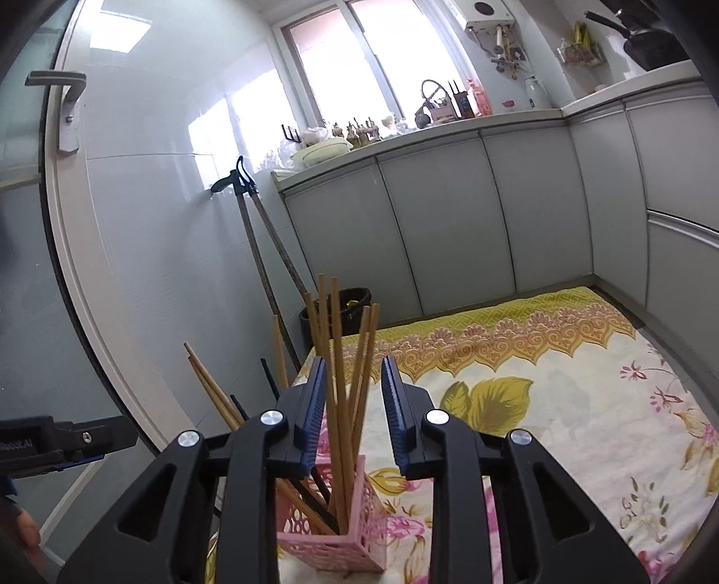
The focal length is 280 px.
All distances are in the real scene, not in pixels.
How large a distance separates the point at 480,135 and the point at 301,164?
0.790 meters

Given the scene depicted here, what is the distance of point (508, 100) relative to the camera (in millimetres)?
1080

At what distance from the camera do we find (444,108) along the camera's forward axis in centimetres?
120.7

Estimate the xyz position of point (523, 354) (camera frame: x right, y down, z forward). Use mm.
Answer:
(252, 84, 353)

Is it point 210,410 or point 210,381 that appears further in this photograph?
point 210,410

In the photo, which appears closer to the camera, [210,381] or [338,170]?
[210,381]

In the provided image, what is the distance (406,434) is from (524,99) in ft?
5.758

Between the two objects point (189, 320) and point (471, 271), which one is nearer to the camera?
point (189, 320)

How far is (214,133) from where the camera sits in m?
0.691

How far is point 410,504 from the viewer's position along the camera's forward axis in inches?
8.45

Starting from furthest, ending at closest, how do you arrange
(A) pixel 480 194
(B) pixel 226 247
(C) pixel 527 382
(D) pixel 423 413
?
(A) pixel 480 194 → (B) pixel 226 247 → (C) pixel 527 382 → (D) pixel 423 413

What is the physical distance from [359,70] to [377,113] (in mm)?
359

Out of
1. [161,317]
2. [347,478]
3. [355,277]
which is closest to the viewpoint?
[347,478]

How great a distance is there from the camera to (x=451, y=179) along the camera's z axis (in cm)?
88.9

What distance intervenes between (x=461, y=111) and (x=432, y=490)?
5.422 feet

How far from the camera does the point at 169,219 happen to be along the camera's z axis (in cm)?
51.4

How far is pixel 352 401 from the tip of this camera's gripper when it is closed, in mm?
65

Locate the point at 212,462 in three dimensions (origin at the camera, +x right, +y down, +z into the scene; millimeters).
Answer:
(-41, 47, 62)

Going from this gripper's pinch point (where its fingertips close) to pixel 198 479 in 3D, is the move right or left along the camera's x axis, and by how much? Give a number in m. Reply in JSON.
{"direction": "left", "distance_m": 0.043}

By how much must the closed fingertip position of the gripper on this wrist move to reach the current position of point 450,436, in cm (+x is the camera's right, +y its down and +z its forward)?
(2.6, 0.3, -6.0)

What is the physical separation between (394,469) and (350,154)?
38.26 inches

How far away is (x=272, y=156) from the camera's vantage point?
3.429 feet

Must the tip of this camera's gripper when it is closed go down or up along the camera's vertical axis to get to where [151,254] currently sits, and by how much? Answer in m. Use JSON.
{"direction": "up", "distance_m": 0.125}

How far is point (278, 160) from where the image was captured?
1.085 m

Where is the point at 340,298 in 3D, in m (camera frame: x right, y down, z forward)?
(-0.052, 0.005, 1.073)

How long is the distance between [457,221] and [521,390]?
0.777m

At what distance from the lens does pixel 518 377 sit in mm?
317
